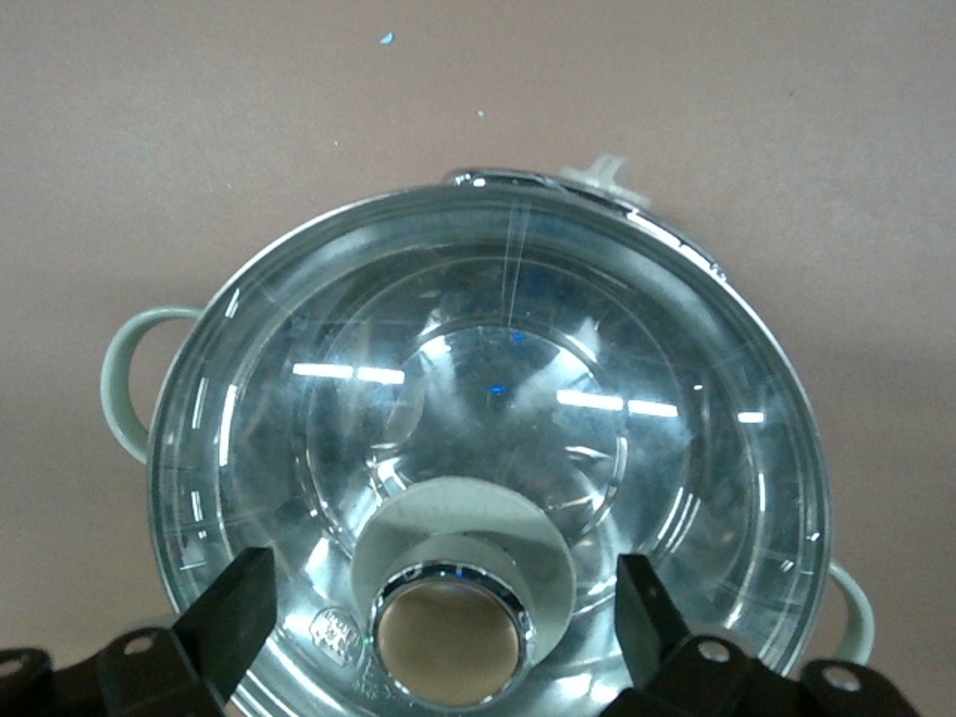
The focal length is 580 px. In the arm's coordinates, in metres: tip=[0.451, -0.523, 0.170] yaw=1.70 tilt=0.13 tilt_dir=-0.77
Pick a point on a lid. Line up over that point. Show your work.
Lid: pixel (513, 332)
Where the gripper would land: (446, 583)
Error right in the image ≈ 0.014 m
Error up in the image ≈ 0.059 m
Image right, in the arm's axes = (cos(yaw), sin(yaw)) = (cos(1.70), sin(1.70)) = (-0.129, 0.992)
Image up, in the arm's axes = (-sin(yaw), cos(yaw)) = (-0.992, -0.129)
Move = error right * image right + error up * image up = 0.014 * (-0.129, 0.992) + 0.059 * (-0.992, -0.129) = (-0.060, 0.006) m
Goal = tip + move = (0.451, -0.523) + (-0.060, 0.006) = (0.391, -0.517) m
Length of the move = sqrt((-0.060)^2 + 0.006^2) = 0.060 m
Lined up before the move (within 0.02 m)? 0.060 >= 0.02, so no
